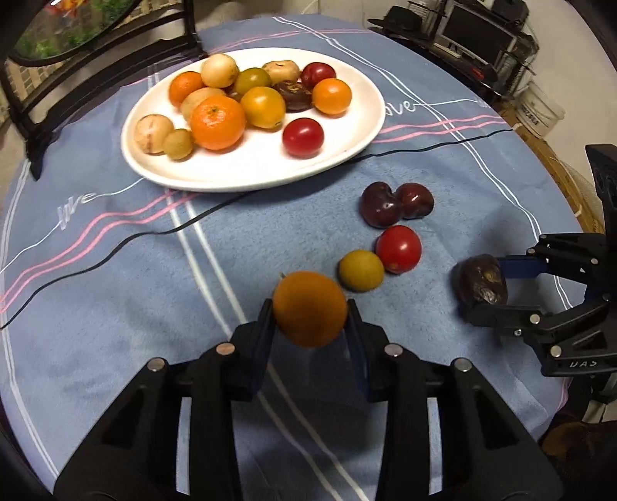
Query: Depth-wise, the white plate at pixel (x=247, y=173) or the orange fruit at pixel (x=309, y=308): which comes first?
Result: the orange fruit
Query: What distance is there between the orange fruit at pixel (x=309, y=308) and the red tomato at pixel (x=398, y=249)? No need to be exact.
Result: 0.07m
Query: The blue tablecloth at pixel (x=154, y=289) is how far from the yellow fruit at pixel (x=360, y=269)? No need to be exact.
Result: 0.13m
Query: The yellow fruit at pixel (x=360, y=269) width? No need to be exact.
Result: 0.03m
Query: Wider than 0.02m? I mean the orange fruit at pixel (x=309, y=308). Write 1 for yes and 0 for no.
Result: 1
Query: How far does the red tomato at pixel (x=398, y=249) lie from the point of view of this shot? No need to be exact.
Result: 0.14m
